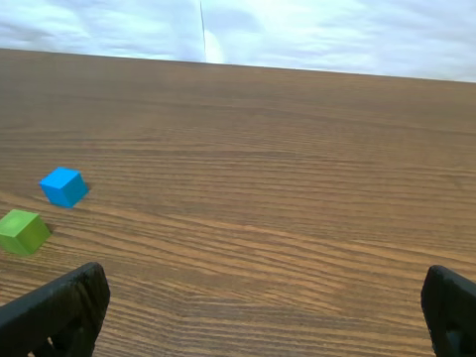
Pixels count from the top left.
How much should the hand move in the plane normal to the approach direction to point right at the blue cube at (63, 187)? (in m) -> In gripper coordinates, pointing the fingers straight at the blue cube at (63, 187) calls for a shift of 0.190 metres to the left and 0.075 metres down.
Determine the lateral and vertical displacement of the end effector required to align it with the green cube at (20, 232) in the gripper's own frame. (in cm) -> Move the gripper 19.8 centimetres to the left and 8.5 centimetres down.
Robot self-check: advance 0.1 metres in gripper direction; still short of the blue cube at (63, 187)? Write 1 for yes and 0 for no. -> 1
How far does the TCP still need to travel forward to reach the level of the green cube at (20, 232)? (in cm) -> Still 13.3 centimetres.
